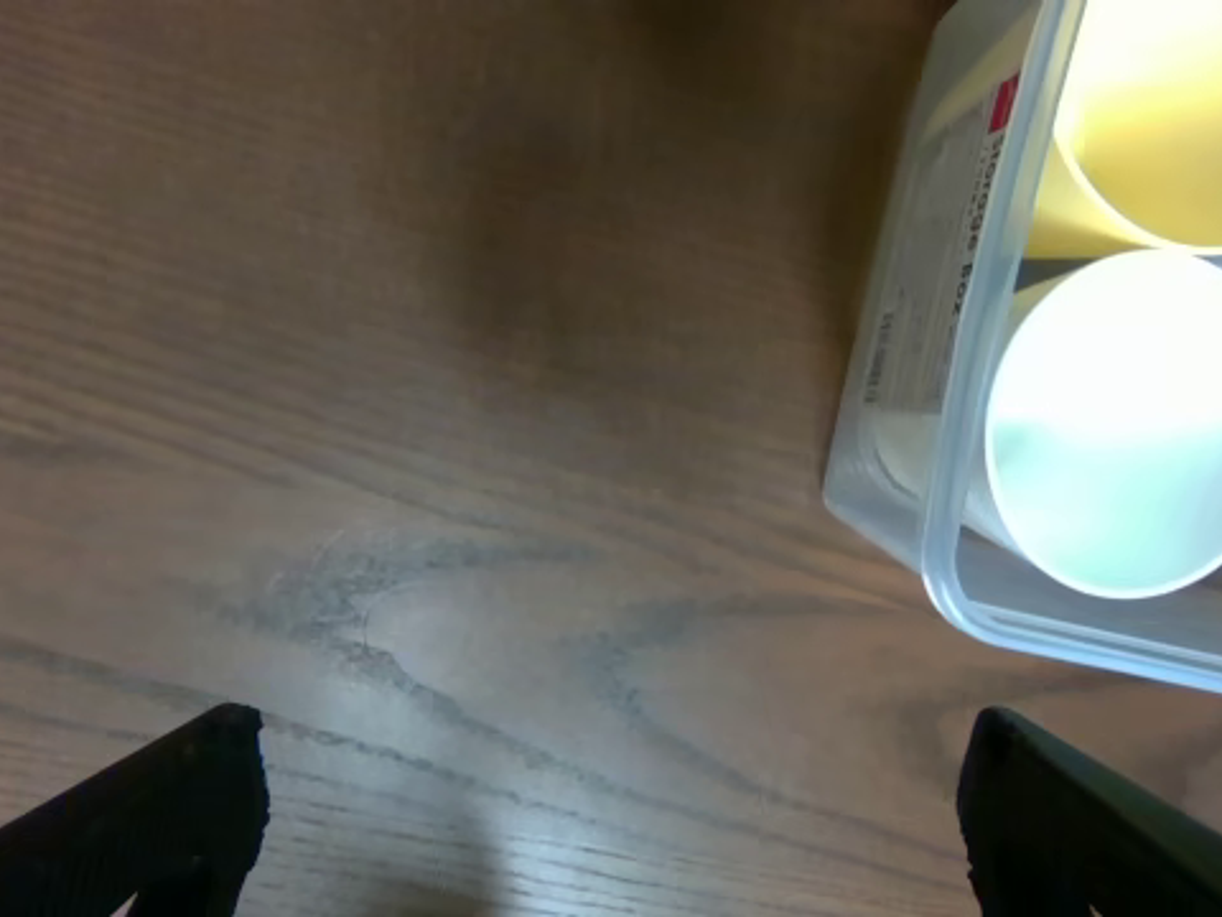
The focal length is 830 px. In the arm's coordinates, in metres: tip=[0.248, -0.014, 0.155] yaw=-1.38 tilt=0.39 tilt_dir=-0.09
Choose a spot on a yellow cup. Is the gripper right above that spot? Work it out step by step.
Yellow cup: pixel (1220, 100)
Going straight down, the gripper lands at: (539, 533)
Offset right in the image ~ 0.163 m
Offset up in the image ~ 0.116 m
Image right, in the arm's axes = (cos(yaw), sin(yaw)) = (cos(-1.38), sin(-1.38)) = (0.190, -0.982)
Image up, in the arm's axes = (-sin(yaw), cos(yaw)) = (0.982, 0.190)
Move = offset right * image right + offset up * image up = 0.163 * (0.190, -0.982) + 0.116 * (0.982, 0.190) = (0.145, -0.138) m
Target = tip + move = (0.248, -0.014) + (0.145, -0.138) = (0.393, -0.152) m
Length of the move = sqrt(0.145**2 + (-0.138)**2) = 0.200 m
Lined up (within 0.02 m)? 0.200 >= 0.02, so no
